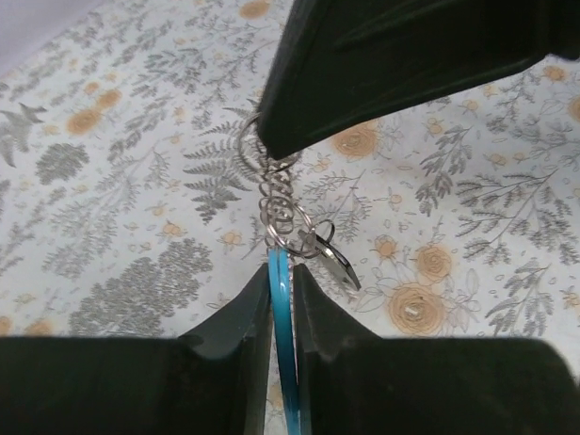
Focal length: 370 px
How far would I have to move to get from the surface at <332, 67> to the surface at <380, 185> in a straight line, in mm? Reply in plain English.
The direct distance between the surface at <332, 67> and the surface at <380, 185> works out to 238mm.

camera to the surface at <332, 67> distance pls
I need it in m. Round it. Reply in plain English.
In camera coordinates, the surface at <332, 67> has a depth of 0.10m.

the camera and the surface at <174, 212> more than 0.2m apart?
yep

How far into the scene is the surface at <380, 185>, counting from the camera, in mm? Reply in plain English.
The surface at <380, 185> lies at roughly 328mm from the camera.

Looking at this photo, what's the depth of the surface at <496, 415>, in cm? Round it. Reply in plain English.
From where the picture was taken, the surface at <496, 415> is about 3cm away.

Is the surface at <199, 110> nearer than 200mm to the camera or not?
nope

